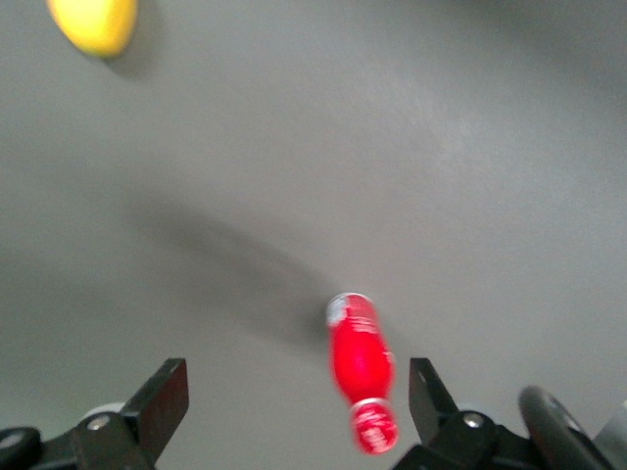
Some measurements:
Question: Is pixel [531, 308] nearer the camera than the coke bottle seen at [361, 367], or is it the reverse? Reply in plain English.
Answer: Of pixel [531, 308] and the coke bottle seen at [361, 367], the camera is closer to the coke bottle seen at [361, 367].

Question: How far into the scene is pixel [270, 196], counting from the camera? Reply in plain English.
Answer: From the viewpoint of this photo, pixel [270, 196] is 377 millimeters away.

Question: How much distance lies between the coke bottle seen at [361, 367] and pixel [539, 381], point to point? Reply in plain English.
Answer: The straight-line distance between the coke bottle seen at [361, 367] and pixel [539, 381] is 277 millimeters.

Question: How far does pixel [539, 381] lie from the point of view of this shot? Reply in plain English.
Answer: Seen from the camera, pixel [539, 381] lies at a depth of 431 millimeters.

Question: Is pixel [228, 392] nearer the camera than pixel [152, 169], or is it the reverse? Reply in plain English.
Answer: The nearer to the camera, of pixel [228, 392] and pixel [152, 169], is pixel [152, 169].

